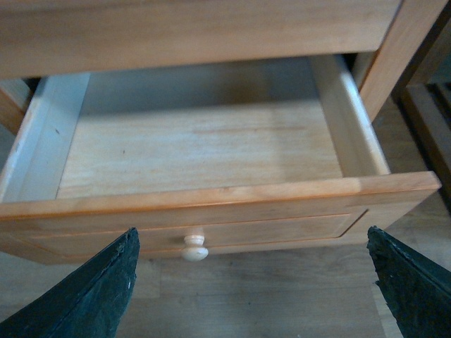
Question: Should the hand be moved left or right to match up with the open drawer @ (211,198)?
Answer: left

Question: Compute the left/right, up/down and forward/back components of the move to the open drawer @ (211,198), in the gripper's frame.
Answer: 18 mm left, 47 mm down, 90 mm forward

